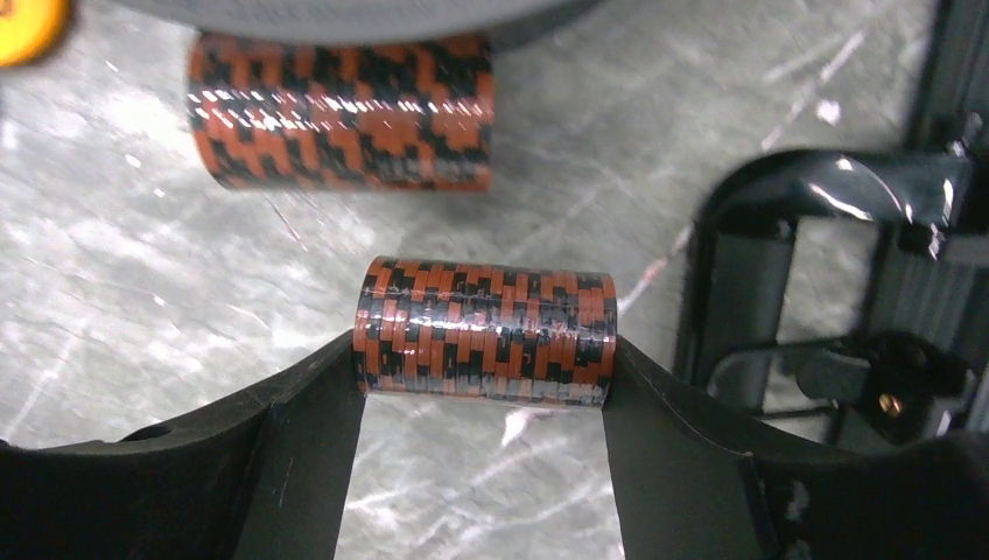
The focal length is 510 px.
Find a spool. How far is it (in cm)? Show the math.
Position in the image: (317, 117)
Endpoints: (188, 111), (492, 113)
Size in the image = √((492 - 188)² + (113 - 111)²) = 304 px
Physical size ≈ 6.6 cm
Distance = focal length × physical size / size in the image = 510 × 6.6 / 304 = 11.1 cm
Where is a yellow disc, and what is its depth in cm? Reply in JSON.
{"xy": [32, 34], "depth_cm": 13.2}
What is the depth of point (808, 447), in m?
0.064
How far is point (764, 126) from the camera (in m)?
0.152
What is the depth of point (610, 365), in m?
0.125
